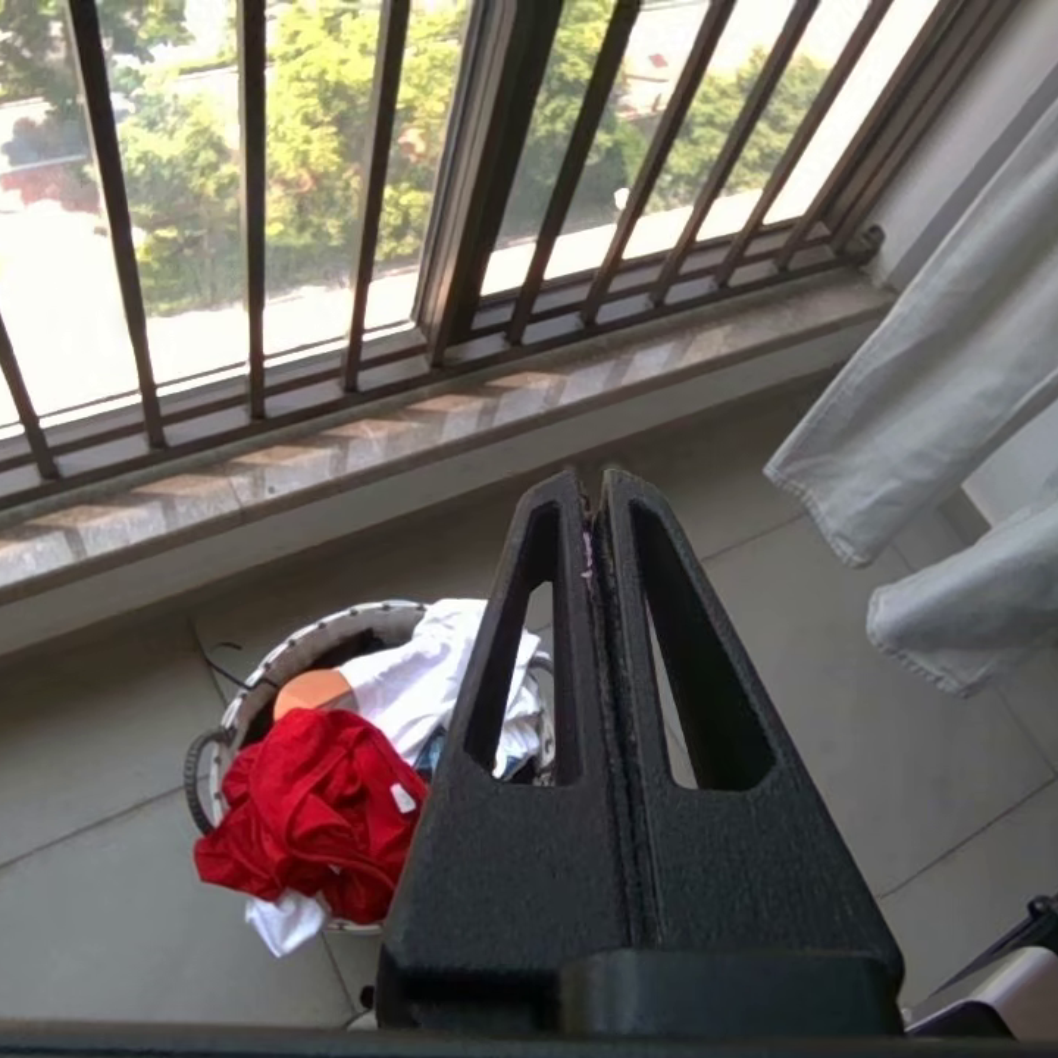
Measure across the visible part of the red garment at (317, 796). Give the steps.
True span: about 18.5 cm
Edge pixels: (288, 887), (346, 710)
Span in pixels = sqrt((346 - 288)^2 + (887 - 710)^2) = 186 px
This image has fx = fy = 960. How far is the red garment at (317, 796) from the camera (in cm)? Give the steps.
Distance = focal length * true span / span in pixels = 960 * 18.5 / 186 = 95.5 cm
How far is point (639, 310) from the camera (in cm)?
151.7
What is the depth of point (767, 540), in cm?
175.3
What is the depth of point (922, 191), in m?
1.590
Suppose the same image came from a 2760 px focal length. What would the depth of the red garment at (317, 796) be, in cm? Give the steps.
Distance = focal length * true span / span in pixels = 2760 * 18.5 / 186 = 274.5 cm
